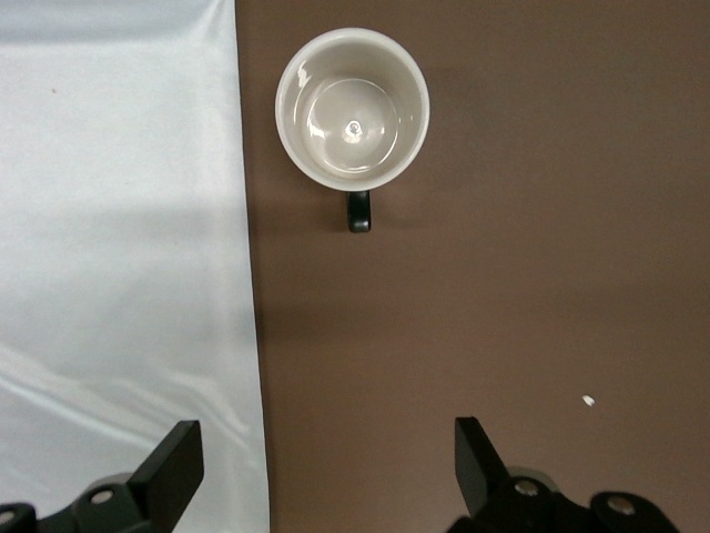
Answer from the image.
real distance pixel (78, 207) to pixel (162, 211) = 6.5 centimetres
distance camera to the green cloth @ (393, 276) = not in this picture
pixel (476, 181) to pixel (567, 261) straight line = 10.4 centimetres
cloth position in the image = (112, 278)
